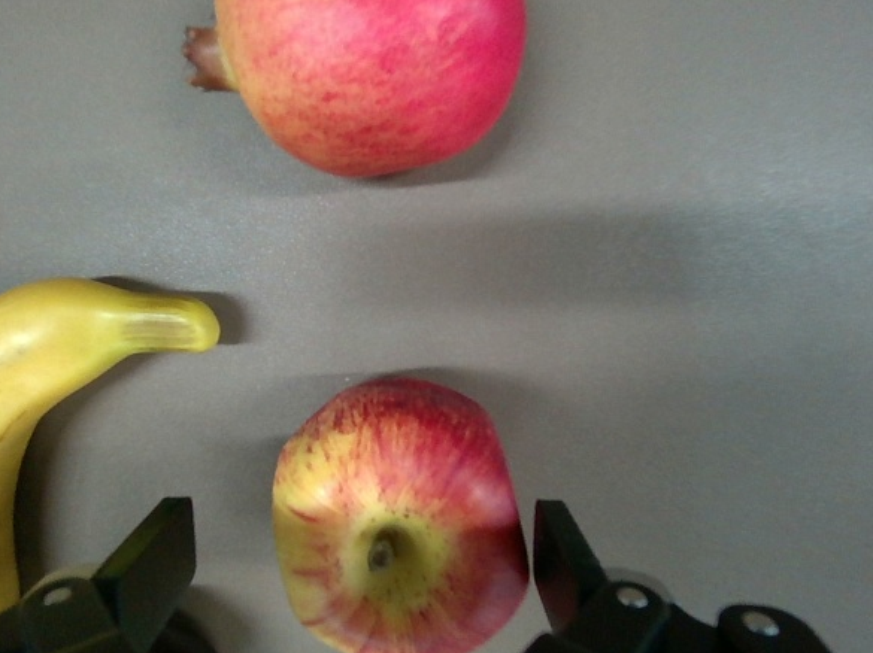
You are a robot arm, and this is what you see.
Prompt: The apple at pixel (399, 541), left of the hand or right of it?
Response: right

